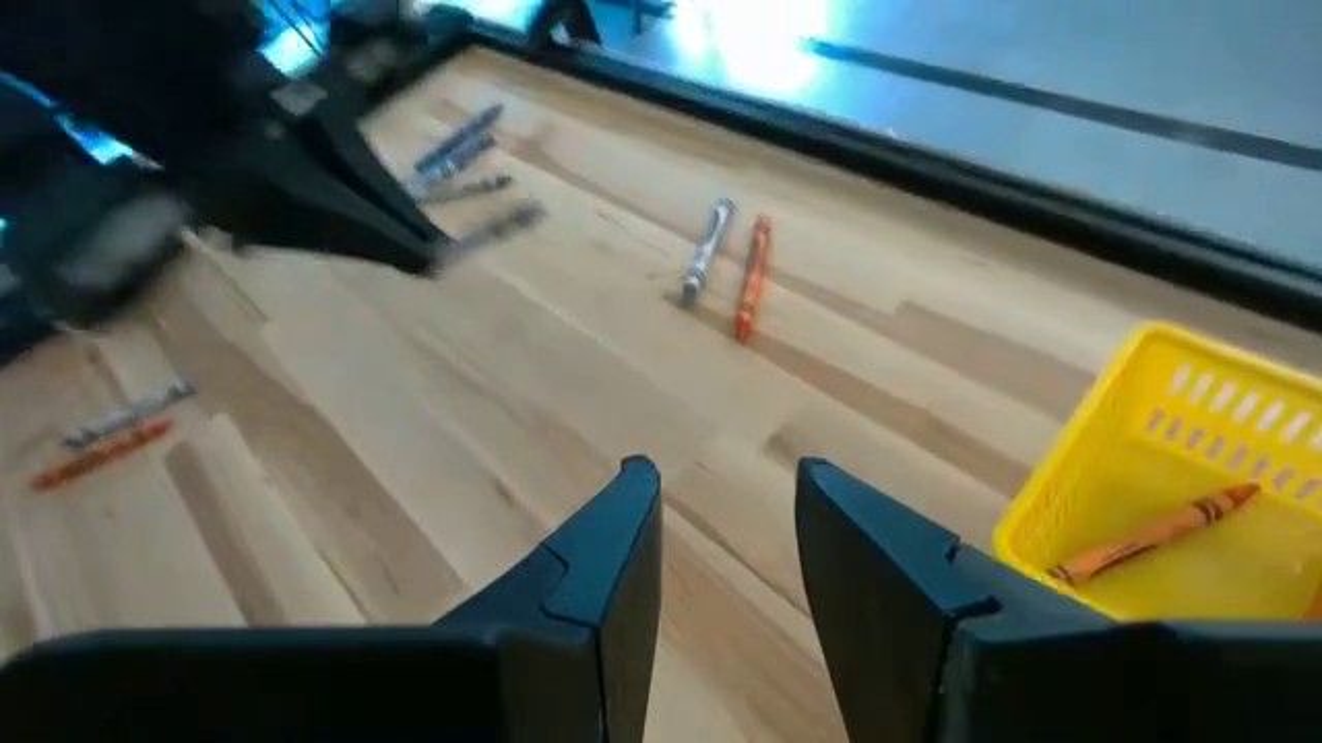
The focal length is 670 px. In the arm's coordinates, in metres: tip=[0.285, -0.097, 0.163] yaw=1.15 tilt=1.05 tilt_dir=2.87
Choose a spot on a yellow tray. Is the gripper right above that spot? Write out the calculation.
Yellow tray: pixel (1194, 422)
Going straight down, the gripper lands at: (830, 715)
Offset right in the image ~ 0.149 m
Offset up in the image ~ 0.088 m
Image right, in the arm's axes = (cos(yaw), sin(yaw)) = (cos(1.15), sin(1.15)) = (0.408, 0.913)
Image up, in the arm's axes = (-sin(yaw), cos(yaw)) = (-0.913, 0.408)
Move = offset right * image right + offset up * image up = 0.149 * (0.408, 0.913) + 0.088 * (-0.913, 0.408) = (-0.020, 0.172) m
Target = tip + move = (0.285, -0.097) + (-0.020, 0.172) = (0.265, 0.075) m
Length of the move = sqrt((-0.020)**2 + 0.172**2) = 0.173 m
Lined up (within 0.02 m)? 0.173 >= 0.02, so no
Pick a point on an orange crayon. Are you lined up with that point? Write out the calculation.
Orange crayon: pixel (1213, 506)
Going straight down, the gripper lands at: (830, 715)
Offset right in the image ~ 0.148 m
Offset up in the image ~ 0.061 m
Image right, in the arm's axes = (cos(yaw), sin(yaw)) = (cos(1.15), sin(1.15)) = (0.408, 0.913)
Image up, in the arm's axes = (-sin(yaw), cos(yaw)) = (-0.913, 0.408)
Move = offset right * image right + offset up * image up = 0.148 * (0.408, 0.913) + 0.061 * (-0.913, 0.408) = (0.005, 0.160) m
Target = tip + move = (0.285, -0.097) + (0.005, 0.160) = (0.290, 0.063) m
Length of the move = sqrt(0.005**2 + 0.160**2) = 0.160 m
Lined up (within 0.02 m)? 0.160 >= 0.02, so no
